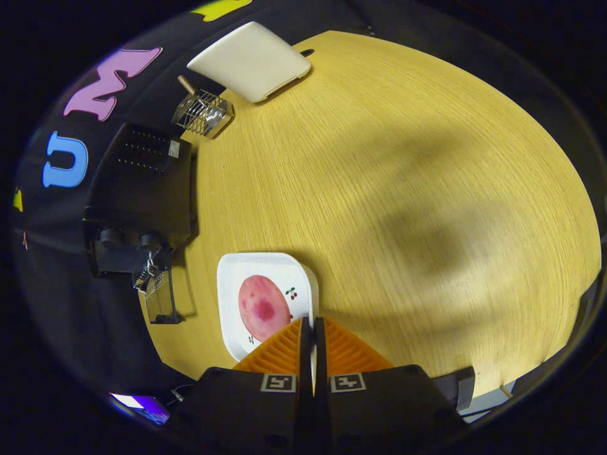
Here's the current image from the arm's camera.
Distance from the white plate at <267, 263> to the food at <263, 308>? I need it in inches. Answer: It comes to 2.0 in.
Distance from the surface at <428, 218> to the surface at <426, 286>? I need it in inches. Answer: It comes to 2.3 in.
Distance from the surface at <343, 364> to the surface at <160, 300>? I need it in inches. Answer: It comes to 20.2 in.
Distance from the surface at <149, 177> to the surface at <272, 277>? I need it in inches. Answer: It comes to 10.4 in.
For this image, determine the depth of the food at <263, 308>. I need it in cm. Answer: The depth is 18.8 cm.
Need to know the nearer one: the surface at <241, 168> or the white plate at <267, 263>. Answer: The closer one is the white plate at <267, 263>.
